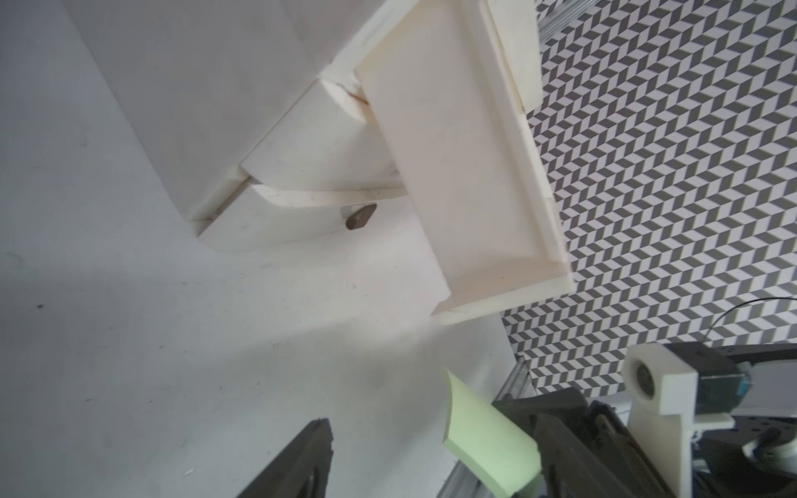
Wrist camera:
If I'm looking through this camera, how far away is the light green sticky note seen at (487, 430)?
1. 0.772m
2. 0.166m
3. 0.358m
Answer: 2. 0.166m
what sideways move puts the gripper in line with the light green sticky note seen at (487, 430)?
1. 0.039m to the right
2. 0.039m to the left
Answer: 1. 0.039m to the right
